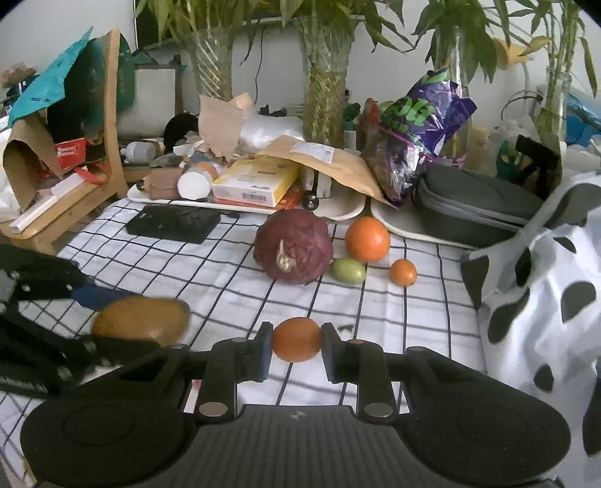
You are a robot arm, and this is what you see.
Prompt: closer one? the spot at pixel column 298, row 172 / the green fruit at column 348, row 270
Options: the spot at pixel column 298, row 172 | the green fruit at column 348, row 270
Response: the green fruit at column 348, row 270

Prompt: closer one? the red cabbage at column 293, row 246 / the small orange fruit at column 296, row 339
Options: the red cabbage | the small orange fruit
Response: the small orange fruit

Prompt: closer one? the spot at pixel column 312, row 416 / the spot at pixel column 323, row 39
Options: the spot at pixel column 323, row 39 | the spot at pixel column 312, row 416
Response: the spot at pixel column 312, row 416

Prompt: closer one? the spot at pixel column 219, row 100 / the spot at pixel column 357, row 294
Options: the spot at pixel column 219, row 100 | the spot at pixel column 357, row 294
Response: the spot at pixel column 357, row 294

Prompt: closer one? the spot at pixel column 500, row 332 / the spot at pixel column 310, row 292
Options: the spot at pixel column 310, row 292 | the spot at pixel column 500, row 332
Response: the spot at pixel column 500, row 332

